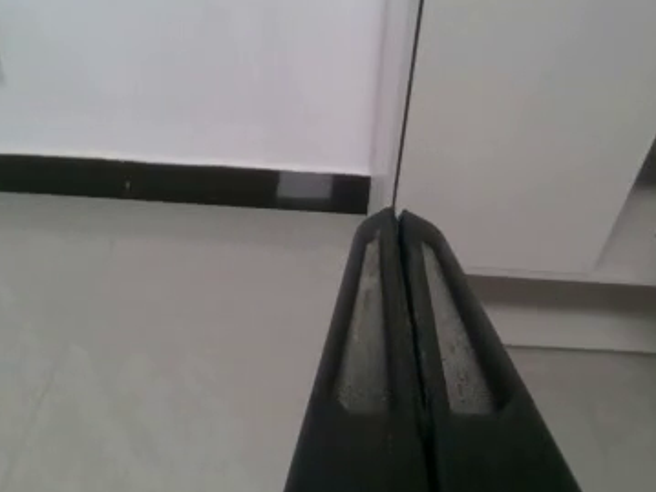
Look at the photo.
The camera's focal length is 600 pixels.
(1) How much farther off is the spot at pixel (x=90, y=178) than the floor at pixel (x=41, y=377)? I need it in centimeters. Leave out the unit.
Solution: 16.9
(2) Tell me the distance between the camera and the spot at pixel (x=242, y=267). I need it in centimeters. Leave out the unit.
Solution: 72.8
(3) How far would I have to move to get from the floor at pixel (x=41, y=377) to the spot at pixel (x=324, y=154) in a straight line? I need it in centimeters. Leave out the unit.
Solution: 40.7
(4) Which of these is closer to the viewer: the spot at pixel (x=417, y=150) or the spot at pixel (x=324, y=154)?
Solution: spot at pixel (x=417, y=150)
